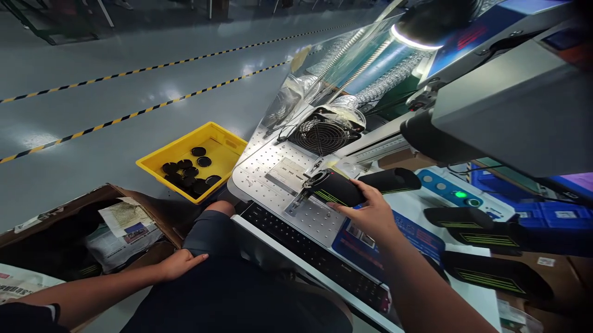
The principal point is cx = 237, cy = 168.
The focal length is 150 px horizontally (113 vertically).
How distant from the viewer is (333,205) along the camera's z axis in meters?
0.354

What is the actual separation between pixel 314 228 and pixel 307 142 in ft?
1.104

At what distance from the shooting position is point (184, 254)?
1.367 ft

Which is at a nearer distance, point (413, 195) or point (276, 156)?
point (276, 156)

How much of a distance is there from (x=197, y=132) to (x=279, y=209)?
64.3cm

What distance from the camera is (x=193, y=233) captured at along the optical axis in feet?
1.700

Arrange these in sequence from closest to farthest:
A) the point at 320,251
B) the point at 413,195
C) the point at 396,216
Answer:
the point at 320,251 → the point at 396,216 → the point at 413,195

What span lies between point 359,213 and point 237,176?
0.291 m

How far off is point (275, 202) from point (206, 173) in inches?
20.51

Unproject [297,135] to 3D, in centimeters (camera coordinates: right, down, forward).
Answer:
(19.6, -14.6, 48.6)

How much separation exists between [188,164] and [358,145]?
31.21 inches

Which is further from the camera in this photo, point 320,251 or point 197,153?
point 197,153

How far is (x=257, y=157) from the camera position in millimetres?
452

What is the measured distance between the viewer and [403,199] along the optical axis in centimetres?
51.6

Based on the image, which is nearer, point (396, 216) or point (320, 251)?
point (320, 251)

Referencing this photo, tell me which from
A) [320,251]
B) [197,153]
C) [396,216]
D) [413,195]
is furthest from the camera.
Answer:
[197,153]

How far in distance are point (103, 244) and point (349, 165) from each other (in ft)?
3.482

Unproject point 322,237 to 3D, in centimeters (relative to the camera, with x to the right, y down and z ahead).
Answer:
(21.3, 23.1, 37.4)

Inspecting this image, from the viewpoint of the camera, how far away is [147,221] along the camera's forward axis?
48.5 cm

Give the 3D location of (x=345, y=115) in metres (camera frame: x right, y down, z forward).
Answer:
(0.291, -0.191, 0.400)

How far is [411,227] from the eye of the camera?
46.7cm

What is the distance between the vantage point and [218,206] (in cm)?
62.3

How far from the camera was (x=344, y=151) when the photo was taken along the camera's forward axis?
543 millimetres
